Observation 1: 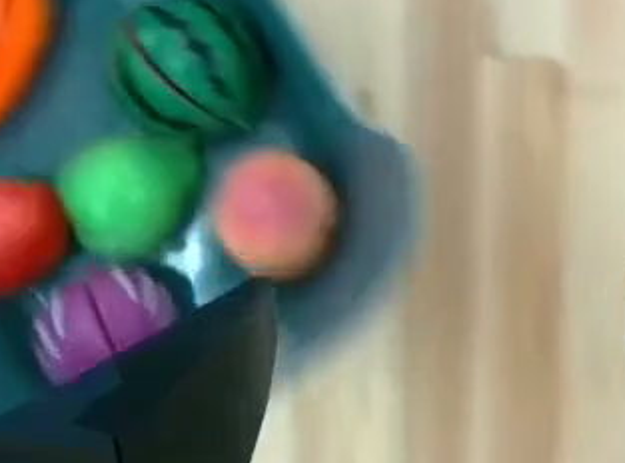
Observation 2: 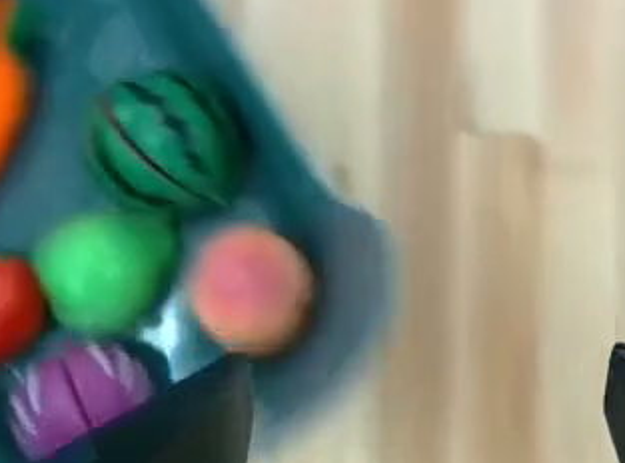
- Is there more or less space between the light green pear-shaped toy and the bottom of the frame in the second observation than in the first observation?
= less
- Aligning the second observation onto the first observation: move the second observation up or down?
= up
